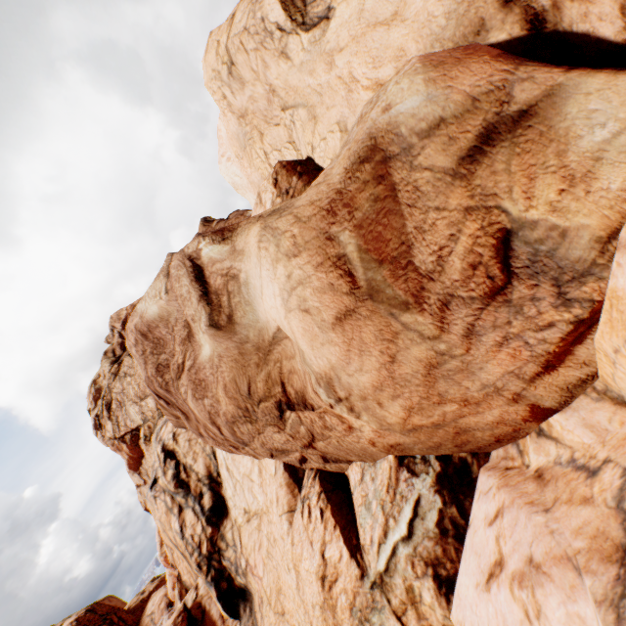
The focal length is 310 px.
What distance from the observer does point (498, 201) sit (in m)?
5.36

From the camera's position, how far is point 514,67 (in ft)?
17.9

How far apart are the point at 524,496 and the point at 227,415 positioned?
27.6 feet

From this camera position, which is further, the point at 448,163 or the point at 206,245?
the point at 206,245

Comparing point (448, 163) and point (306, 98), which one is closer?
point (448, 163)

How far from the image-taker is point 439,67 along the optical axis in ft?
19.0

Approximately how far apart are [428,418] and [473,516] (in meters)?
2.33

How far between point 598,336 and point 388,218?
13.0 ft

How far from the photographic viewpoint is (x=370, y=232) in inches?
245

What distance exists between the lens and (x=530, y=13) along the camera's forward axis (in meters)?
5.94

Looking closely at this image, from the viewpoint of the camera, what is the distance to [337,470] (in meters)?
9.68

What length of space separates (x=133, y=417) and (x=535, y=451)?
3336 centimetres

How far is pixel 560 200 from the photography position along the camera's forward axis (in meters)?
4.85

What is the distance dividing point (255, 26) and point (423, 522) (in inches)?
635

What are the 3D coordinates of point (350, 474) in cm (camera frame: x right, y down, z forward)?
(111, 478, 924)

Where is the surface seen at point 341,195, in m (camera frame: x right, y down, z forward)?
(0.61, -2.48, 6.57)

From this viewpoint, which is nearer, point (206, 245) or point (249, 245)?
point (249, 245)

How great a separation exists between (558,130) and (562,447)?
5.45 metres

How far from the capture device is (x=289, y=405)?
848cm

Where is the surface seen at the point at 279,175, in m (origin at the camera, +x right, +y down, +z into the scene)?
(-1.20, -4.90, 11.16)

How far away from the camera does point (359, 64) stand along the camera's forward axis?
8562mm

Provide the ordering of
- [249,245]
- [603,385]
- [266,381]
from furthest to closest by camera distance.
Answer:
[266,381], [249,245], [603,385]

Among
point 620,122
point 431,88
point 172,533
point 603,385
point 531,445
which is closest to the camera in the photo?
point 620,122
